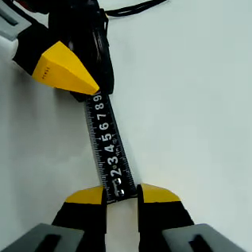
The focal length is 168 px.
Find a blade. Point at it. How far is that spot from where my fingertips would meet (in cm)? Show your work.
Where the fingertips would meet: at (128, 183), depth ≈ 12.5 cm
Blade: at (106, 141), depth ≈ 12.8 cm
Ahead = object depth − fingertip depth = 12.8 − 12.5 = 0.3 cm
Right of the fingertips ≈ -1.7 cm
Down from the fingertips ≈ -3.5 cm
Total distance = √(ahead² + right² + down²) = √(0.3² + (-1.7)² + (-3.5)²) = 3.9 cm
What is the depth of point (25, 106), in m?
0.169
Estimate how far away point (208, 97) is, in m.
0.156
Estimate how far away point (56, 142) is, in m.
0.148
